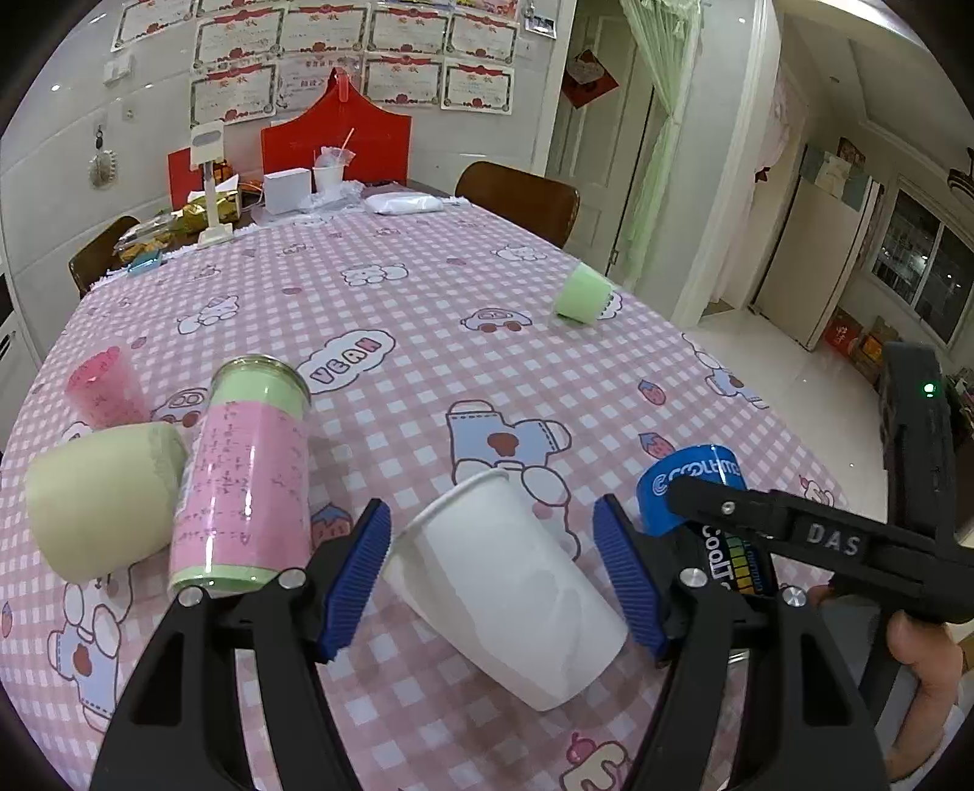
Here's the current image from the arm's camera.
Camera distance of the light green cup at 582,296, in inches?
Approximately 13.7 in
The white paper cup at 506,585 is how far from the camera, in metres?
Approximately 0.120 m
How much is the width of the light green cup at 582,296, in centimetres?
Approximately 4.7 cm
